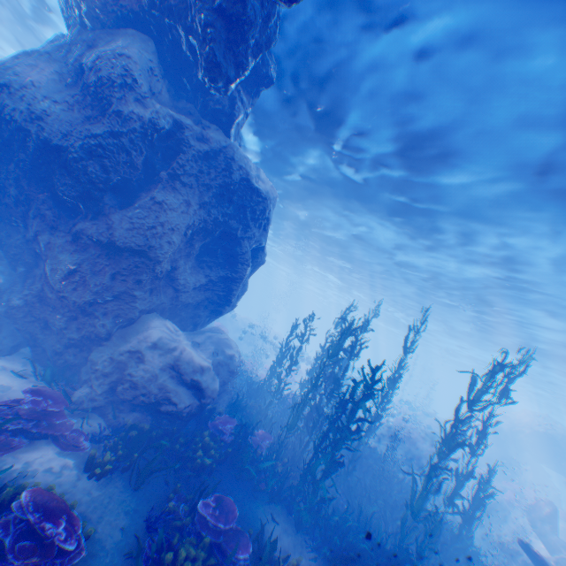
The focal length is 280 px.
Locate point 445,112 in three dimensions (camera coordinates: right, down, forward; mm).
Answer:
(4664, -4892, 8133)

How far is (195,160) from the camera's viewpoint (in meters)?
9.07

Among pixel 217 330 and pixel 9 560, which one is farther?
pixel 217 330

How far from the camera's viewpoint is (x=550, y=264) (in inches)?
471

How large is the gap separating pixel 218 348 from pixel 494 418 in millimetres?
33636

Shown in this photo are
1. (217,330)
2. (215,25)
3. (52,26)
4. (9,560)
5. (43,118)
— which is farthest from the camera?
(52,26)

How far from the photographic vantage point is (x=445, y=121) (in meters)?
8.39

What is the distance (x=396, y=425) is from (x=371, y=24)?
101 ft

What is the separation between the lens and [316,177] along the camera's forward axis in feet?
50.2

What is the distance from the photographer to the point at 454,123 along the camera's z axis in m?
8.30

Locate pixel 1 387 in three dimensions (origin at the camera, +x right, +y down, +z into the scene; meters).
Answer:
(-7.62, 2.84, 7.66)

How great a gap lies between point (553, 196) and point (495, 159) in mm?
2217

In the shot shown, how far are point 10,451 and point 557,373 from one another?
36.3 m

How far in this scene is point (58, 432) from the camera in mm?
7023

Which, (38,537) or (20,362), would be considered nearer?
(38,537)

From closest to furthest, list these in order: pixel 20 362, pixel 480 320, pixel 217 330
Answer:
pixel 20 362 → pixel 217 330 → pixel 480 320

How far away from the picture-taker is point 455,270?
1697cm

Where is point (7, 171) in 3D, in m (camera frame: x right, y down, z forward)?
(-8.06, -3.27, 8.28)

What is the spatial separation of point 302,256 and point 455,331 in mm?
18666

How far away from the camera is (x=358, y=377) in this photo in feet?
82.7

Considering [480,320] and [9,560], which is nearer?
[9,560]

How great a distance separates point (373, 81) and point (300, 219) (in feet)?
47.7

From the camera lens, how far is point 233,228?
10.8 metres
